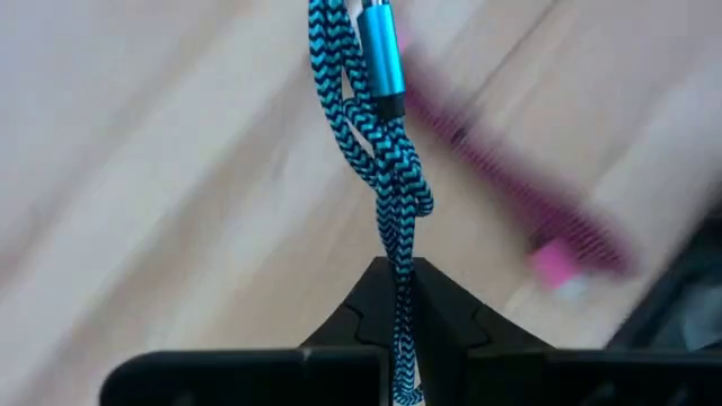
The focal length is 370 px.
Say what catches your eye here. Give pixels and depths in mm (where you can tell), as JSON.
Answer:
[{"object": "blue braided USB cable", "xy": [384, 169]}, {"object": "metallic blue plug", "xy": [378, 56], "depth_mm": 83}]

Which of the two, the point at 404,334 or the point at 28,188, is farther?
the point at 28,188

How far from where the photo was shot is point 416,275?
92mm

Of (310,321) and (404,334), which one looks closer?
(404,334)

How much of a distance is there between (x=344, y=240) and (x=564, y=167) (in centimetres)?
9.9

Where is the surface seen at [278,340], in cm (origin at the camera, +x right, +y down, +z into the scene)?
(-3.7, 5.7, 15.5)

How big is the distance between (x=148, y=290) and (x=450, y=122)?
150mm

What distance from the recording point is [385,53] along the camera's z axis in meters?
0.083

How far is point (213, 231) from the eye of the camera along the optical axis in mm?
158

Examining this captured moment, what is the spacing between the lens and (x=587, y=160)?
0.154 meters

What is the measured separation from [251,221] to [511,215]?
111 millimetres

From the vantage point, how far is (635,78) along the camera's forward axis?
155mm

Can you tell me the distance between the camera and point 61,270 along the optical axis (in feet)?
0.522

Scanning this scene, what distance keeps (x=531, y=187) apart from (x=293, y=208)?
10.2 cm

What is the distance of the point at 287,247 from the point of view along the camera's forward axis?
15.6 centimetres

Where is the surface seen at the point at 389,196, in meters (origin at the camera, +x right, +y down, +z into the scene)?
(0.006, -0.003, 0.091)

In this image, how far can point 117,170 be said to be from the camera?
160mm

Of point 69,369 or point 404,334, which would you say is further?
point 69,369
